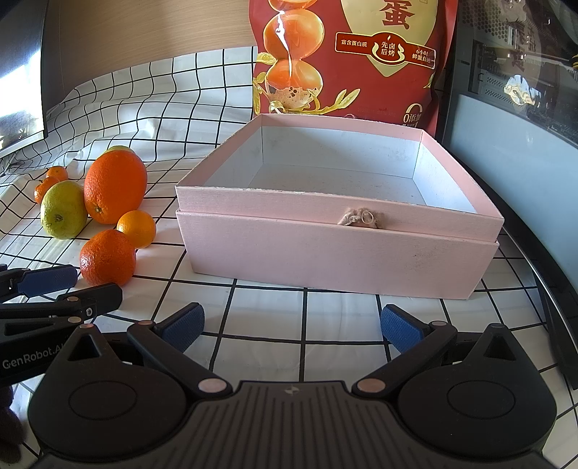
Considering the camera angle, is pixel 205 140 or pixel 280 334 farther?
pixel 205 140

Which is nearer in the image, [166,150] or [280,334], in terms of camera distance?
[280,334]

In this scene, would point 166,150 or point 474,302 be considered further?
point 166,150

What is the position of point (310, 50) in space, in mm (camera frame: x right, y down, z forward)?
(21, -225, 254)

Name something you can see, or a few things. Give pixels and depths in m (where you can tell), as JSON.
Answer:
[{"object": "computer case", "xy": [517, 72]}, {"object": "empty pink box", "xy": [336, 249], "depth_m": 0.150}]

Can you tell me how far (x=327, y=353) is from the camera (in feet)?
0.447

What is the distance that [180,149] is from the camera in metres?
0.366

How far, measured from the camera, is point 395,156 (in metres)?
0.293

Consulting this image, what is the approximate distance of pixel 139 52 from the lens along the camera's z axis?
0.332 m

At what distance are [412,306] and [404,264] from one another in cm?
3.2

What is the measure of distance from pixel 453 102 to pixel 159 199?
39.4 cm

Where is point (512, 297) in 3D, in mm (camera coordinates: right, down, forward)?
(175, 43, 158)

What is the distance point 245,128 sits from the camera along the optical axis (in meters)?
0.240

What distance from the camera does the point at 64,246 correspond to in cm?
20.3

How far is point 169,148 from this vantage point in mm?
361

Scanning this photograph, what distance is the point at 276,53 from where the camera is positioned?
27.8cm

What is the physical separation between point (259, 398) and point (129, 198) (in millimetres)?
234

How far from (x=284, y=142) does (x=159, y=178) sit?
16.9 cm
